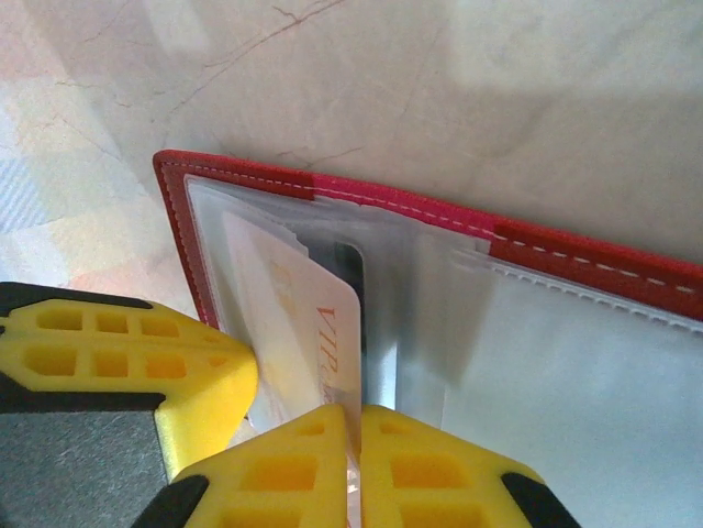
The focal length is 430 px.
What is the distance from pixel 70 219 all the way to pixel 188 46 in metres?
0.176

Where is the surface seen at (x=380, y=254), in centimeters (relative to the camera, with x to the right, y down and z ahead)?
(0.7, -0.2, 8.5)

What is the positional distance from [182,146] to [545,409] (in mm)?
121

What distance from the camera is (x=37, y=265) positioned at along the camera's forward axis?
35.6 cm

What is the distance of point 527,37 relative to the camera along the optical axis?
0.199 feet

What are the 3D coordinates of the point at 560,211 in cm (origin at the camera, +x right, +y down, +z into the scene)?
(3.3, -0.8, 6.6)

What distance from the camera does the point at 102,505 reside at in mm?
95

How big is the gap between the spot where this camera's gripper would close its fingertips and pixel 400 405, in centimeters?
1.2

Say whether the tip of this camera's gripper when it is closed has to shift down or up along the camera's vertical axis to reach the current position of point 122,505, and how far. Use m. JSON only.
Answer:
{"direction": "down", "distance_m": 0.020}

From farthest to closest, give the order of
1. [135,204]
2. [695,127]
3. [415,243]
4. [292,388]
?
[135,204]
[292,388]
[415,243]
[695,127]

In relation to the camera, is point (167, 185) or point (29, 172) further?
point (29, 172)

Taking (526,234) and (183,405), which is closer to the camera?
(526,234)

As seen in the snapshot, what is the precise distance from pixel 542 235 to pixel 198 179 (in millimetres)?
87

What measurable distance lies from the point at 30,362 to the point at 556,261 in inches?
4.20

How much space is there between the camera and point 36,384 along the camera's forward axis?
0.087 metres

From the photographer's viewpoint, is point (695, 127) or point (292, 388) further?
point (292, 388)

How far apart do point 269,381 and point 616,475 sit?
8.6 centimetres

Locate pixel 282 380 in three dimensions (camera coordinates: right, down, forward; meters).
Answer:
(-0.017, 0.031, 0.117)

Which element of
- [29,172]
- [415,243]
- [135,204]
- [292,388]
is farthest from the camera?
[29,172]

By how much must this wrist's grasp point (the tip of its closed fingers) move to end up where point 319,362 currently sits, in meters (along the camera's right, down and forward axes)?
(-0.008, -0.013, 0.004)

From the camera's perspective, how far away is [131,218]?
184 millimetres

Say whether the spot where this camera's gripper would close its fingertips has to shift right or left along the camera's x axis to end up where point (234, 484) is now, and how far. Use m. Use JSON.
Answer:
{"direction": "left", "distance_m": 0.017}

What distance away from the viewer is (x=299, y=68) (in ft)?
0.299

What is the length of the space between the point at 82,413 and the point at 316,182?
0.216 ft

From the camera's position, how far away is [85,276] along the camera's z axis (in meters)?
0.266

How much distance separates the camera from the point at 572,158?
63mm

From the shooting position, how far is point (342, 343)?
8.6 cm
